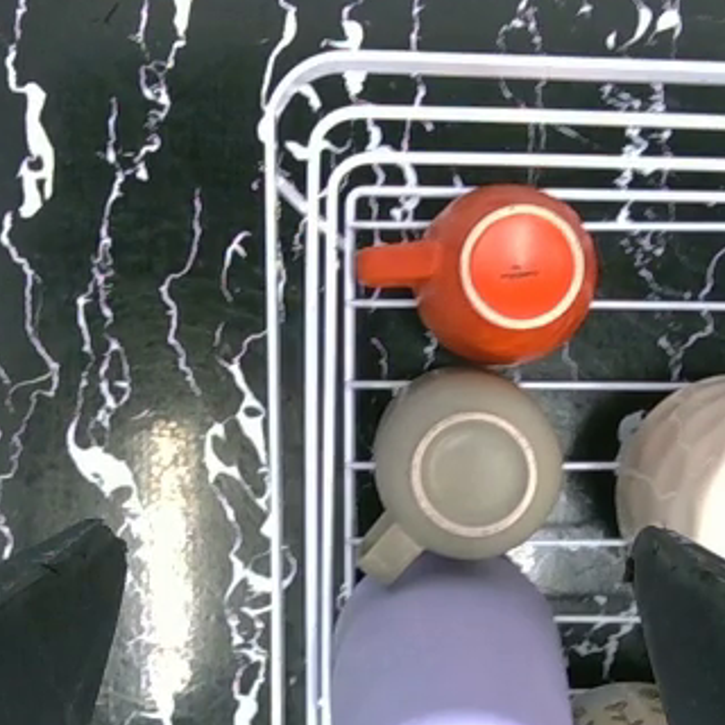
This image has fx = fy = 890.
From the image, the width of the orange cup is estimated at 0.060 m.
